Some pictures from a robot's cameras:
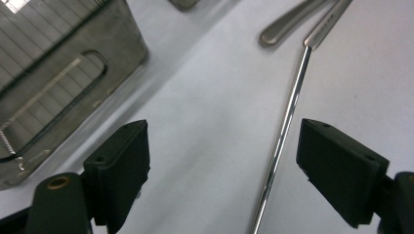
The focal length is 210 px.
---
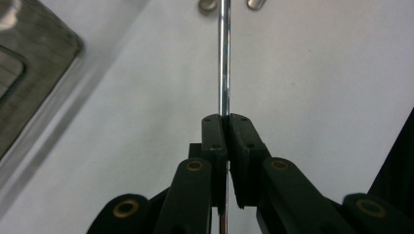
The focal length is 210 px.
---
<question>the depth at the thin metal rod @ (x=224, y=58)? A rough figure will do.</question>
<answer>approximately 4 inches</answer>
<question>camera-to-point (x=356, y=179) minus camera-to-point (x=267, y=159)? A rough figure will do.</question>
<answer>approximately 3 inches</answer>
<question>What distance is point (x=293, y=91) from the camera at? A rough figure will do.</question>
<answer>approximately 6 inches</answer>
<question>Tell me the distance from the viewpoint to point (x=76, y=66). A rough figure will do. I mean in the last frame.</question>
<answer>approximately 6 inches</answer>
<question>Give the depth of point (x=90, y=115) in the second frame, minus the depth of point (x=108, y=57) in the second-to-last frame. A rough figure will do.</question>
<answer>1 inch</answer>
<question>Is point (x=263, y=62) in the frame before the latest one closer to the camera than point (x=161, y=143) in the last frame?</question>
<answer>no</answer>
